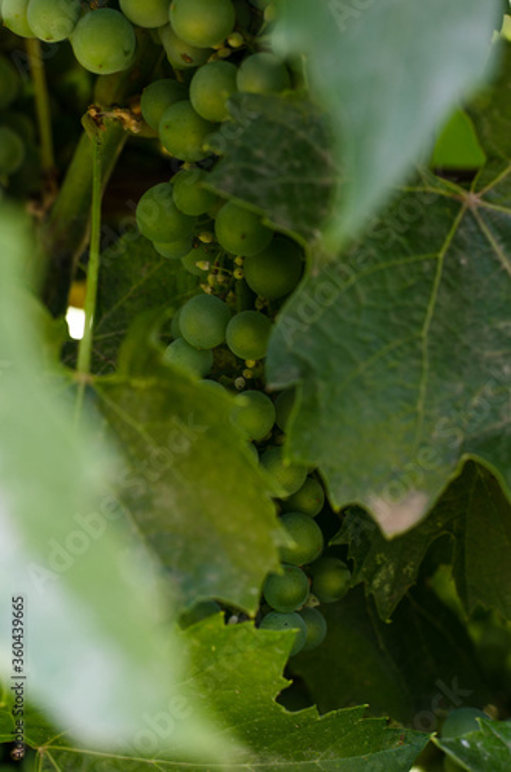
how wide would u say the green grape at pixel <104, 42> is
0.013m.
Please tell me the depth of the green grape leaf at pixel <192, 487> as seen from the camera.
0.254m.
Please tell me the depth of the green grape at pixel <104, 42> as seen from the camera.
0.290m.
